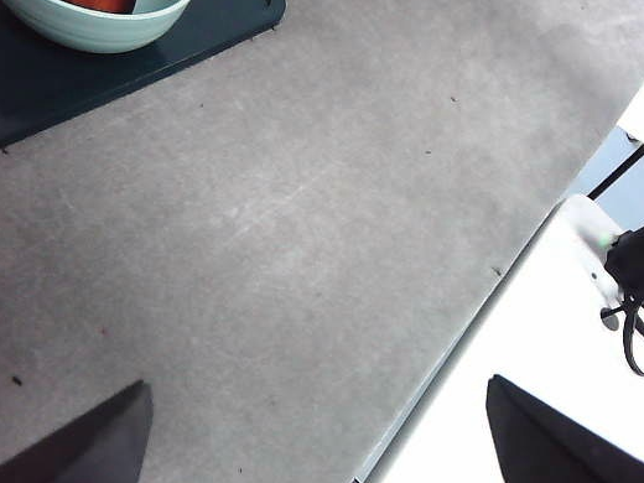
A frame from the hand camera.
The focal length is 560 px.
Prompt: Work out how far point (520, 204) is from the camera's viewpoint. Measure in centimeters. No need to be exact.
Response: 47cm.

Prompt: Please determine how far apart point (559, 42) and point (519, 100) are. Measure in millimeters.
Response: Close to 134mm.

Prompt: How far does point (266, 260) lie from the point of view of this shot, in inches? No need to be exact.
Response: Looks like 13in.

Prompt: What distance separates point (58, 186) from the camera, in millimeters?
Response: Close to 303mm.

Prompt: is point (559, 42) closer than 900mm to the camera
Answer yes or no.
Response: Yes

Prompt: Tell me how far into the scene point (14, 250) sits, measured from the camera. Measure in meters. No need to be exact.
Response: That's 0.28m.

